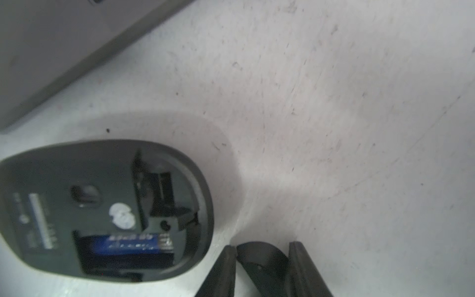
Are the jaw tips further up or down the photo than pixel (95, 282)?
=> Up.
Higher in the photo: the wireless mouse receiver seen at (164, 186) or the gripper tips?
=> The wireless mouse receiver seen at (164, 186).
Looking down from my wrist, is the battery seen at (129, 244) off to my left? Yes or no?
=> Yes.
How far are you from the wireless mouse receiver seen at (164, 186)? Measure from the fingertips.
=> 2 in.
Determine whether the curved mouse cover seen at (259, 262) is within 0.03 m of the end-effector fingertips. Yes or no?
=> Yes.
